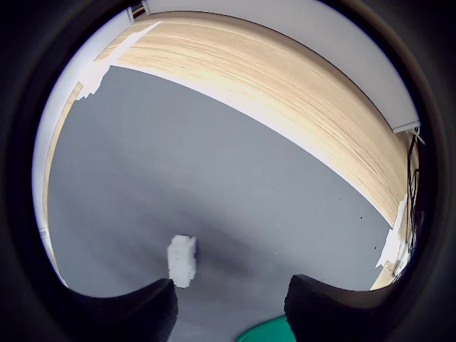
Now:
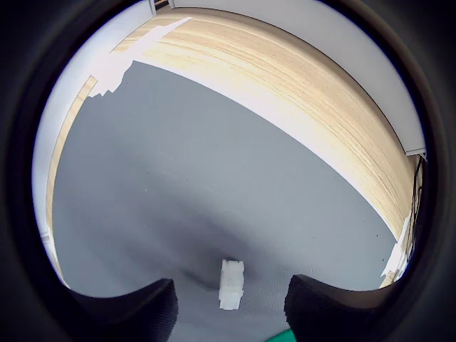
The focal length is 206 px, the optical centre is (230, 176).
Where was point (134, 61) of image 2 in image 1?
[111, 66]
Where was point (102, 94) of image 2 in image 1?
[85, 97]
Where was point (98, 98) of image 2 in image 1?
[83, 101]
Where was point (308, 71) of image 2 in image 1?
[271, 54]
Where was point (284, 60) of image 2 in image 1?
[246, 47]
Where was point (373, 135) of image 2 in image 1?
[352, 113]
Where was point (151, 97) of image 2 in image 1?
[122, 96]
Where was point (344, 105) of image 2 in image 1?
[314, 84]
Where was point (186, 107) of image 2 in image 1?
[149, 101]
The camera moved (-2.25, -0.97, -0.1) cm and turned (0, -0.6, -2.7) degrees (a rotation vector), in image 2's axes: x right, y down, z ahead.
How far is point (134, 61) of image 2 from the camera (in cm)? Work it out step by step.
Match in image 1: (111, 66)
Lens distortion: too large to triangulate
Depth by eye: about 11.7 cm
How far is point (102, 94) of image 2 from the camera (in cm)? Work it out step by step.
Match in image 1: (85, 97)
Lens distortion: too large to triangulate
Depth by eye: about 11.5 cm
